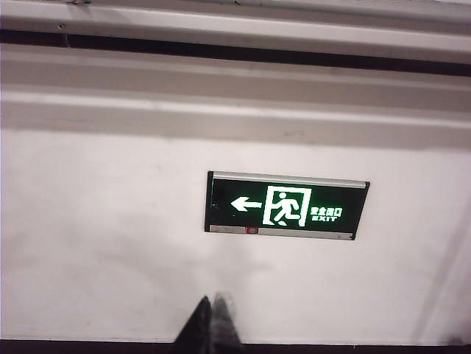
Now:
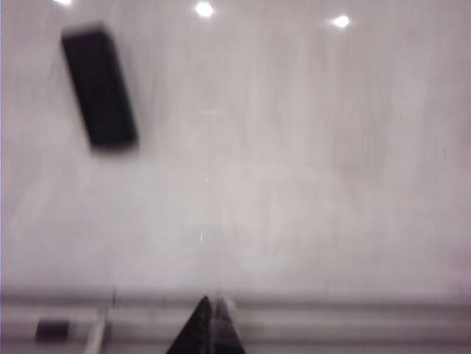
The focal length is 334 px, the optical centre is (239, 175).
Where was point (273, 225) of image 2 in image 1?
out of view
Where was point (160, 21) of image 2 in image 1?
out of view
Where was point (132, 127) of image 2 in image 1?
out of view
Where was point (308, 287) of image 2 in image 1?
out of view
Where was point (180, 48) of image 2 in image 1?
out of view
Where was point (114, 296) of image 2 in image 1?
out of view
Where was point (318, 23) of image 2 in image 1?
out of view
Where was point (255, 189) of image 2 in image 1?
out of view
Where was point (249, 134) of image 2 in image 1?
out of view
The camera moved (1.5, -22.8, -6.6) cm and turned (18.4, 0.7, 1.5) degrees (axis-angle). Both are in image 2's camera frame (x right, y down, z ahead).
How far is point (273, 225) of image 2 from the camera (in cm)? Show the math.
In image 1: out of view, so can't triangulate
Depth ≈ 42.4 cm
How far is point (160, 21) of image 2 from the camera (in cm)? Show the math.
In image 1: out of view, so can't triangulate
Depth ≈ 37.8 cm
